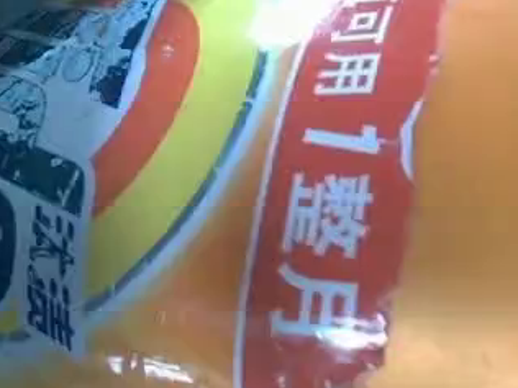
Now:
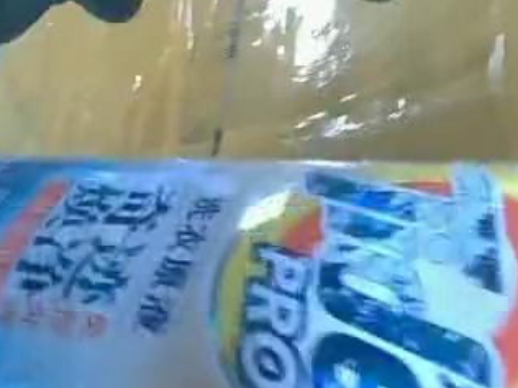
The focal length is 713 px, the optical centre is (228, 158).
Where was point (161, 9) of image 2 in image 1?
out of view
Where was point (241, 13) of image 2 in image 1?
out of view
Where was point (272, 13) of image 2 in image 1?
out of view
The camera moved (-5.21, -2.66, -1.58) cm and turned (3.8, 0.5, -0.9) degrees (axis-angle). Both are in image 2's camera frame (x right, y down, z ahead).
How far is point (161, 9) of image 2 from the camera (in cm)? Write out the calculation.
Same point in image 1: out of view, so can't triangulate
Estimated depth ≈ 35.9 cm
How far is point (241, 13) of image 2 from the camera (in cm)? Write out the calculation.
Same point in image 1: out of view, so can't triangulate
Estimated depth ≈ 32.5 cm
